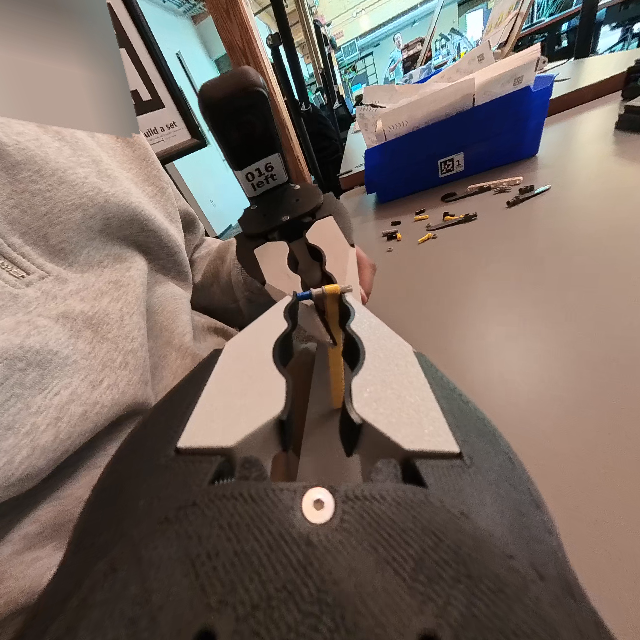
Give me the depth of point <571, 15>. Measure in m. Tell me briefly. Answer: 2.70 metres or so.
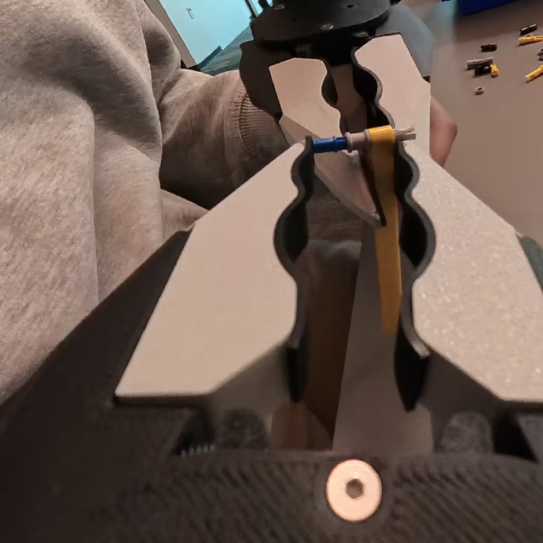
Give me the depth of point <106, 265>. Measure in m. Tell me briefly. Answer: 0.23 metres or so.
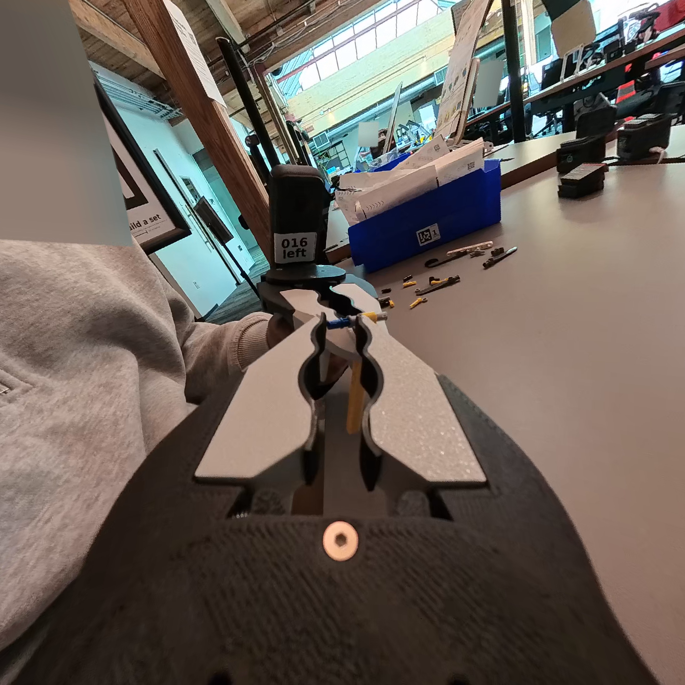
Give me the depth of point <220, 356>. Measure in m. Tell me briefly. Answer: 0.35 metres or so.
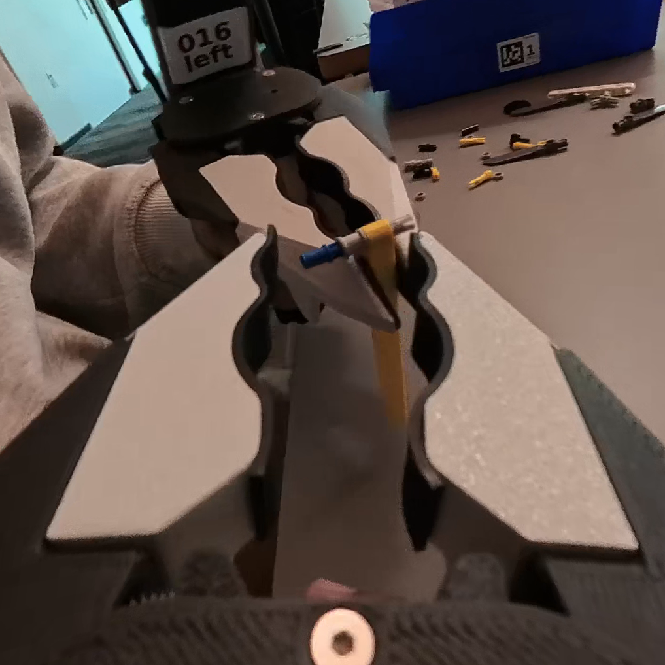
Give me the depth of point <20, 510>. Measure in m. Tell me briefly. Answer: 0.07 metres or so.
